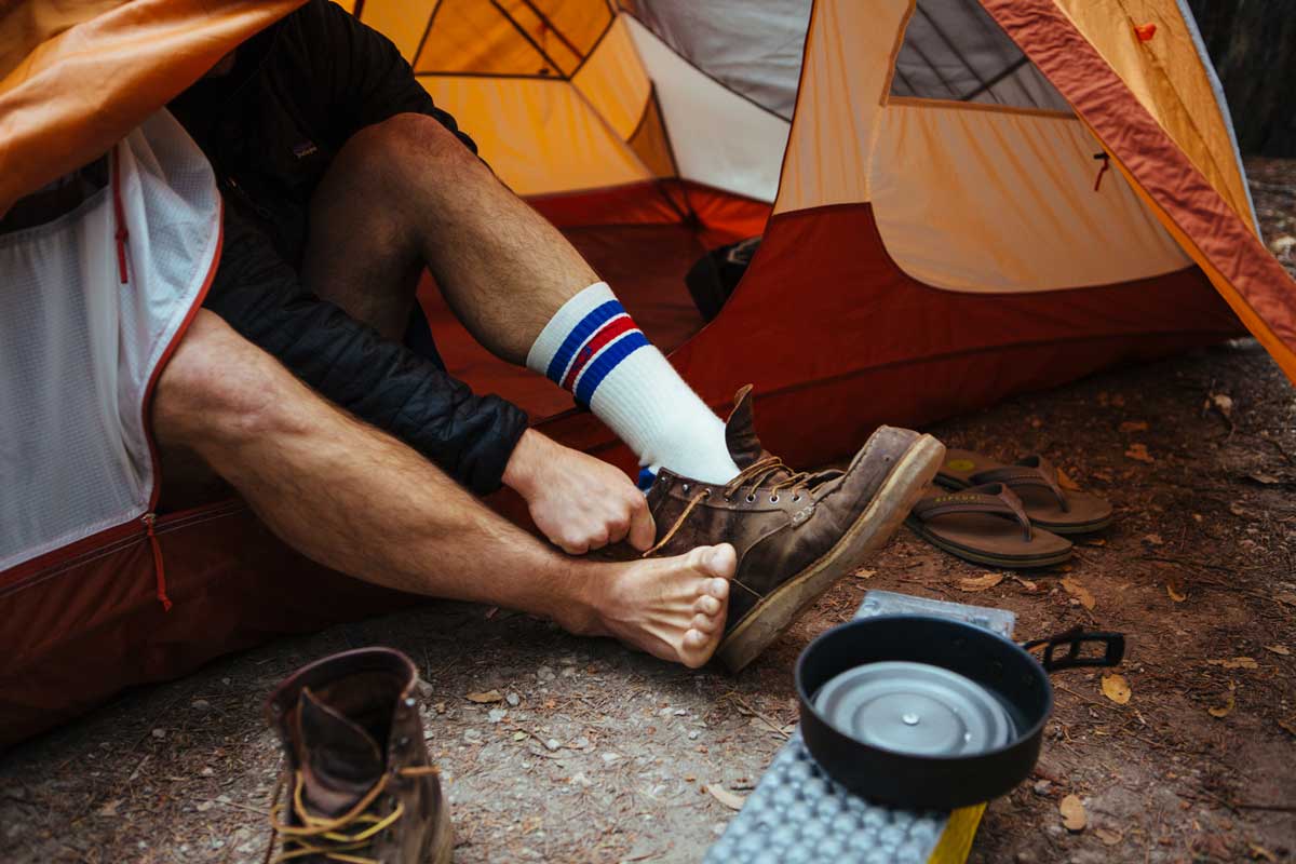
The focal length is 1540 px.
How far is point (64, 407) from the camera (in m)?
1.207
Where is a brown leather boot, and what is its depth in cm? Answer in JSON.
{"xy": [791, 524], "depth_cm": 127.6}
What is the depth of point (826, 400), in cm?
172.9
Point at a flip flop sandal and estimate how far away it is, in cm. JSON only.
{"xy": [1029, 489], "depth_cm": 165.0}
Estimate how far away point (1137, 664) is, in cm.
137.1
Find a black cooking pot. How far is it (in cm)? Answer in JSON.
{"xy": [931, 707], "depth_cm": 113.9}
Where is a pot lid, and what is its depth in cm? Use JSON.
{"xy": [915, 710], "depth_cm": 113.7}
